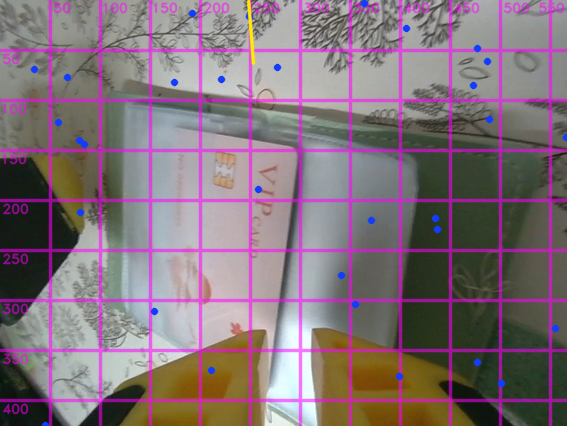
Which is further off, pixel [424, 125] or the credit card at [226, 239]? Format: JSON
{"result": "credit card at [226, 239]"}
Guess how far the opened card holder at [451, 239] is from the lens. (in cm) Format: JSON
{"result_cm": 8.8}
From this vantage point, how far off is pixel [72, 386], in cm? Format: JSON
{"result_cm": 23.0}
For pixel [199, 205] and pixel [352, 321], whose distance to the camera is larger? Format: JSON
{"result": "pixel [199, 205]"}
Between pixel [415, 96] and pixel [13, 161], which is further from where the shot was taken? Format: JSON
{"result": "pixel [13, 161]"}
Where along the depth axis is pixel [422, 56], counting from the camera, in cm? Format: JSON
{"result_cm": 8.8}
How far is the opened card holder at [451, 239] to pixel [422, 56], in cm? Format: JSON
{"result_cm": 4.7}
